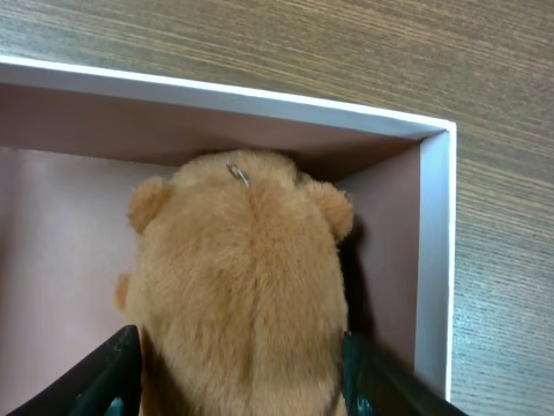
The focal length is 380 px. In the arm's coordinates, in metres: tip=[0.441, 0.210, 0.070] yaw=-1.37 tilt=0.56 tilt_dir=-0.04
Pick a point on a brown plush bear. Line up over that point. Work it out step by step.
Brown plush bear: at (241, 288)
Spot straight below the gripper: (247, 344)
Gap right in the image ≈ -0.003 m
Gap up in the image ≈ 0.014 m
Image right, in the arm's axes = (cos(yaw), sin(yaw)) = (cos(-1.37), sin(-1.37)) = (0.199, -0.980)
Image up, in the arm's axes = (-sin(yaw), cos(yaw)) = (0.980, 0.199)
Move = gap right × image right + gap up × image up = -0.003 × (0.199, -0.980) + 0.014 × (0.980, 0.199) = (0.013, 0.006) m
Target = tip + move = (0.441, 0.210) + (0.013, 0.006) = (0.454, 0.216) m
Distance to move = √(0.013² + 0.006²) = 0.014 m
Already lined up (within 0.02 m)? 0.014 < 0.02, so yes
